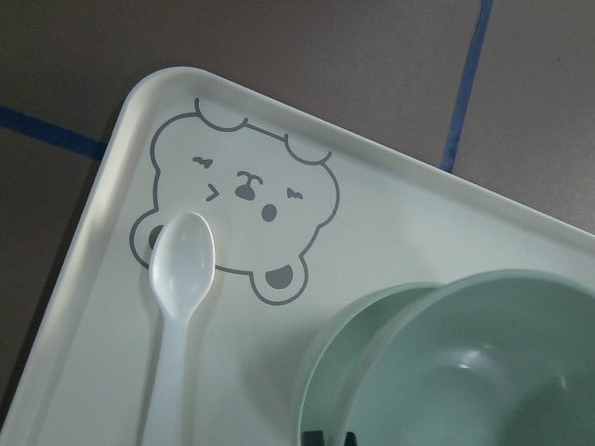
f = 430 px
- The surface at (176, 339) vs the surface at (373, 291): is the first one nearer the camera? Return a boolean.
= True
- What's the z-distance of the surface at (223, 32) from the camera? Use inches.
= 10
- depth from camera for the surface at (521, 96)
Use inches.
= 12
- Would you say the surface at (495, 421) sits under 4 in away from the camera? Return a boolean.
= False
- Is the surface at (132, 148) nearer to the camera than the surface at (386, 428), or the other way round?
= surface at (386, 428)
